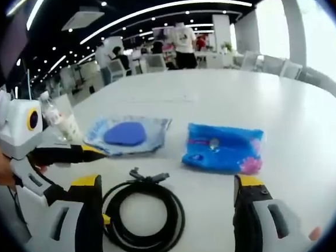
Question: How far does the blue packet at pixel <224, 148> sit from the surface at <118, 68>? A rough figure will do. Tell me briefly.
Answer: ~10 feet

Question: Along the viewing direction, how far away is the surface at <230, 47>? A rough figure will do. Tell me briefly.
Answer: 8 feet.

Question: Can you tell if the blue packet at pixel <224, 148> is closer to the camera than the surface at <152, 61>?
Answer: yes

Question: What's the difference between how far the surface at <114, 62> is and how far the surface at <89, 196> is from the camera? A rough figure will do. Tell me briefly.
Answer: Roughly 8 feet farther from the camera.

